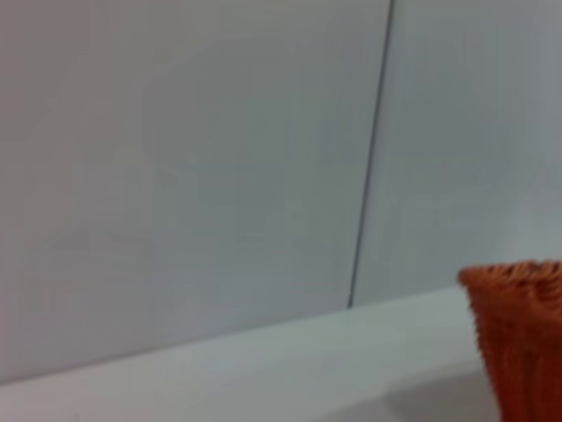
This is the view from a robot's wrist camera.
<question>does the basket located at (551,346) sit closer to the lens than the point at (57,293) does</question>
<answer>yes</answer>
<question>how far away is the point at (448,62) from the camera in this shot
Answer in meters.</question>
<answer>0.526 m</answer>
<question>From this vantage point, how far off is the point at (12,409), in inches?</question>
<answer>14.4 in</answer>
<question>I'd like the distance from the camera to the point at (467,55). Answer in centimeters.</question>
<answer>53.6 cm</answer>
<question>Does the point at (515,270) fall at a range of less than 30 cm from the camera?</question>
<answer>no</answer>
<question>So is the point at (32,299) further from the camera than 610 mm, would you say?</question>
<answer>no</answer>
